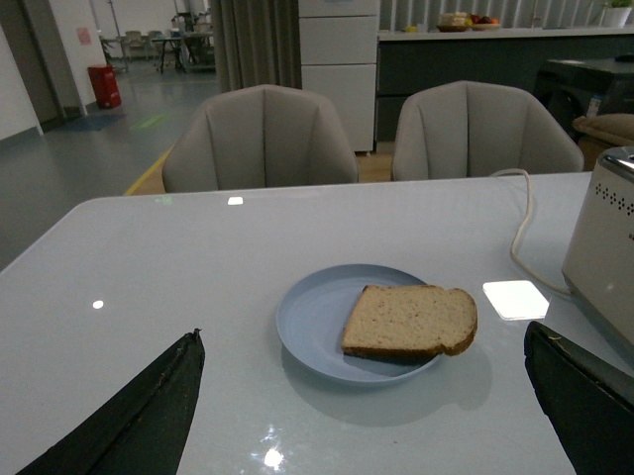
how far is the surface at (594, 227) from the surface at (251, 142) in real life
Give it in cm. 79 centimetres
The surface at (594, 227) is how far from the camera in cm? 44 centimetres
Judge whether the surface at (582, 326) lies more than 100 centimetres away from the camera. no
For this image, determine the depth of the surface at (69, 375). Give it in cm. 42 centimetres
